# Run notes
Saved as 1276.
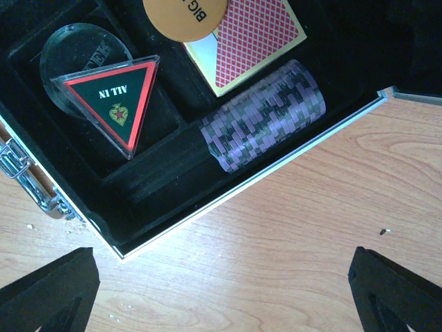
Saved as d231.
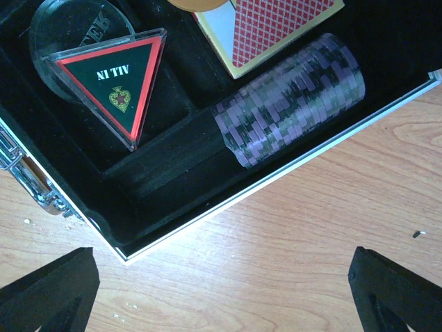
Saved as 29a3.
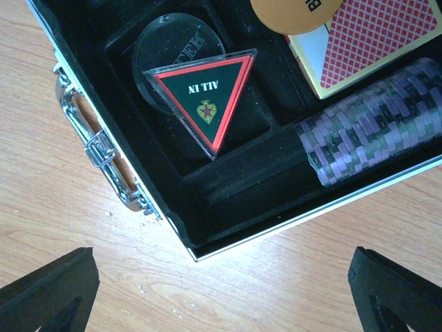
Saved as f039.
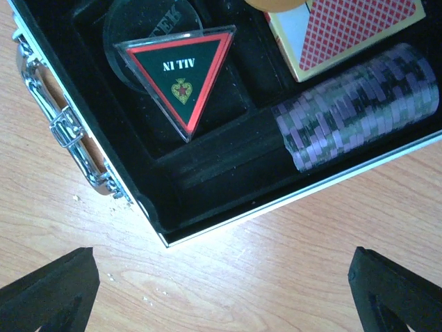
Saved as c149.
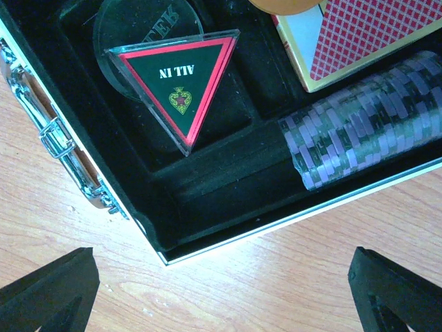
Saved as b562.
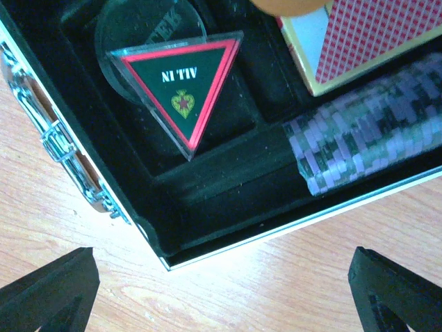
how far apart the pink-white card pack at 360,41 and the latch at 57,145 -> 176mm
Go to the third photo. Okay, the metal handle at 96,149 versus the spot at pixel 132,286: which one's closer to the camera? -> The metal handle at 96,149
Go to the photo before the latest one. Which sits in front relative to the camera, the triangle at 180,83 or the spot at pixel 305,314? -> The triangle at 180,83
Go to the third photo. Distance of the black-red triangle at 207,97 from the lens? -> 166mm
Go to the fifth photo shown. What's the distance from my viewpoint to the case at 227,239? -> 156mm
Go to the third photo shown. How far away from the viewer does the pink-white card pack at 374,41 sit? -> 135mm
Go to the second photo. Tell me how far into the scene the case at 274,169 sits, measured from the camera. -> 152mm
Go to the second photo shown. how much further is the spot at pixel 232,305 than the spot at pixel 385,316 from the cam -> 141mm
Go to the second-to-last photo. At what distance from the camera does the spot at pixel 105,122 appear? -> 154mm
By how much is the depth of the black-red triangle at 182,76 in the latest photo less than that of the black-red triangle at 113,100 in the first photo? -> 38mm
